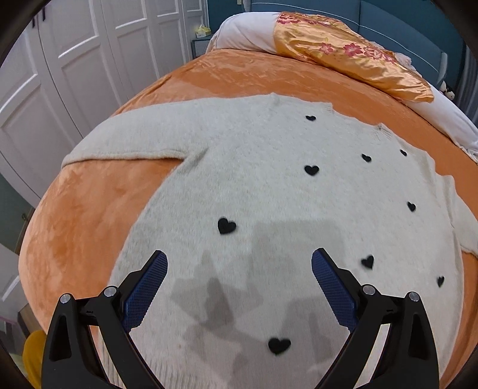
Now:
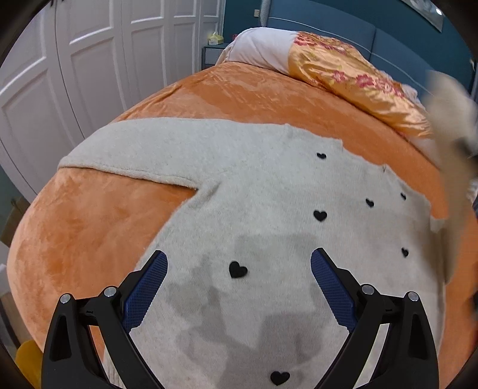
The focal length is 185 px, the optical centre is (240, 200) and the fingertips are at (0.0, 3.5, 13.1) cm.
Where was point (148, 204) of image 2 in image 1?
[142, 179]
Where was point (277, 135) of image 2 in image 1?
[264, 103]
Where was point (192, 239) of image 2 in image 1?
[182, 201]
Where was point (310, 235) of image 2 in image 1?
[302, 188]
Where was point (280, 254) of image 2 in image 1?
[270, 208]
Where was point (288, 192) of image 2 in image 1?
[276, 151]
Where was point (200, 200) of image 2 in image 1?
[188, 165]
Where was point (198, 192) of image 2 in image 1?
[187, 158]
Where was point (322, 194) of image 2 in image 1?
[313, 151]
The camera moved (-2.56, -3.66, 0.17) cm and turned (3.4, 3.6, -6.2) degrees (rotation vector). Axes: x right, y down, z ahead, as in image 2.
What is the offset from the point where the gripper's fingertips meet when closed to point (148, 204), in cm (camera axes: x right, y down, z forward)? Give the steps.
Same point in image 1: (142, 179)
Lens distortion: too large to triangulate
Depth ≈ 22.1 cm
Right of the camera ≈ -12.1 cm
Down from the camera ≈ 0.6 cm
Offset = (right, down, depth) - fingertips = (-12.1, 0.6, 22.1) - (0.0, 3.5, 13.1) = (-12.1, -2.9, 9.0) cm
Would closing now pinch that exact spot? no
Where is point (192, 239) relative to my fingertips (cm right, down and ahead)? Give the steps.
Same point in image 1: (182, 201)
Lens distortion: small
Without the rotation = (182, 201) rotated by (-3.4, -3.6, 6.2) degrees = (169, 205)
Parallax in y = 205 - 239 = -34 px
Pixels from centre = 205 - 200 = 5 px
Depth = (focal length * move down - pixels from centre * move ahead) / parallax = (185 * (-3.66) - 5 * 0.17) / (-34) = (-677.1 - 0.85) / (-34) = -677.95 / (-34) = 19.9 cm
Right of the camera ≈ -5.4 cm
Down from the camera ≈ 4.3 cm
Offset = (right, down, depth) - fingertips = (-5.4, 4.3, 19.9) - (0.0, 3.5, 13.1) = (-5.4, 0.8, 6.8) cm
Would closing now pinch that exact spot? no
